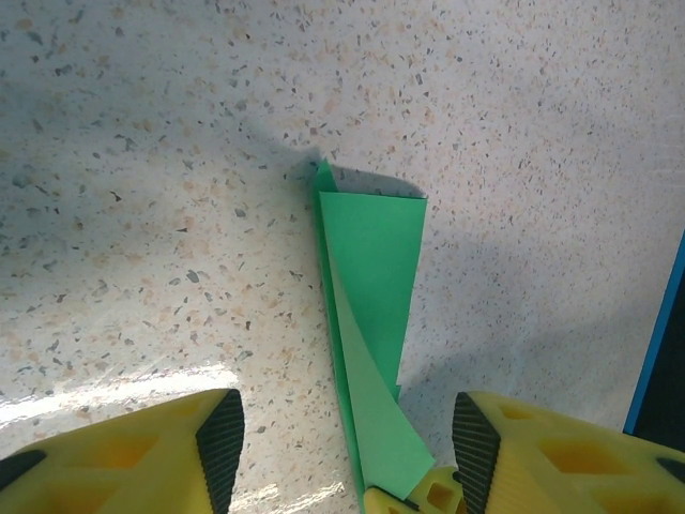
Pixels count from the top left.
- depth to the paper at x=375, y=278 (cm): 19
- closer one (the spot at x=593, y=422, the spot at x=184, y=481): spot at x=184, y=481
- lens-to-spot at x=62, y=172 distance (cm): 11
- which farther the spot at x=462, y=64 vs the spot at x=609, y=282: spot at x=609, y=282
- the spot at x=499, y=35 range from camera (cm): 20
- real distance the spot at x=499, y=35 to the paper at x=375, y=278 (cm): 14
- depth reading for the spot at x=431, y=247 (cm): 21
